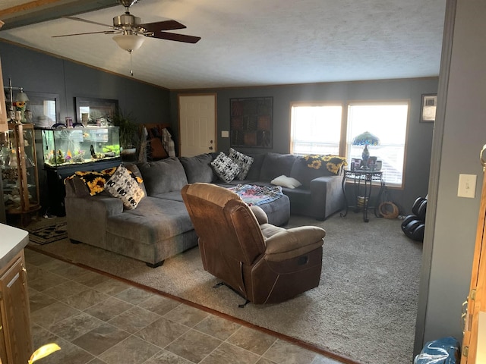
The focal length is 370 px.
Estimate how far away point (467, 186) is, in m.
1.933
